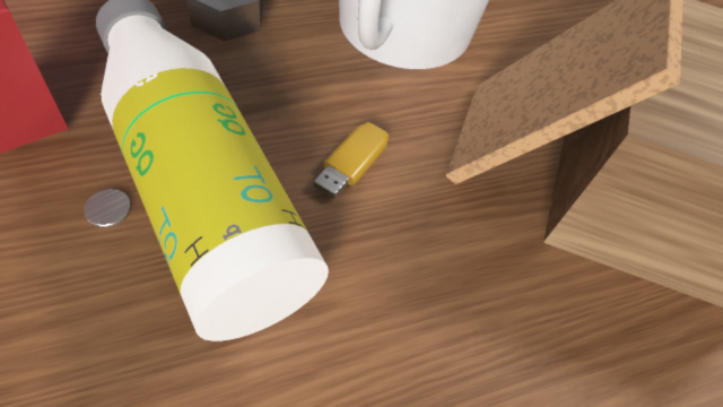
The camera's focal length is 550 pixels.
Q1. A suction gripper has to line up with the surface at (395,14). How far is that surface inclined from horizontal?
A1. approx. 87 degrees

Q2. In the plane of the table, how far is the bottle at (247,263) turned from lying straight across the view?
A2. approx. 61 degrees

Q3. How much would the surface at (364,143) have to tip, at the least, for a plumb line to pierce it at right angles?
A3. approx. 0 degrees

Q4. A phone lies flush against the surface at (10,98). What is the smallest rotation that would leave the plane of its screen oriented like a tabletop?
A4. approx. 90 degrees

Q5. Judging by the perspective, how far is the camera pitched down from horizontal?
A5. approx. 56 degrees

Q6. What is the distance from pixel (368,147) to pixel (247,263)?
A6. approx. 10.8 cm

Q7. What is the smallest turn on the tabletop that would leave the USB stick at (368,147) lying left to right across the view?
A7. approx. 57 degrees

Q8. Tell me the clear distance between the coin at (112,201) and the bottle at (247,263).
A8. approx. 1.3 cm

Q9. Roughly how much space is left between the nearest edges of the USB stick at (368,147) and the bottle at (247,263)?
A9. approx. 2.5 cm

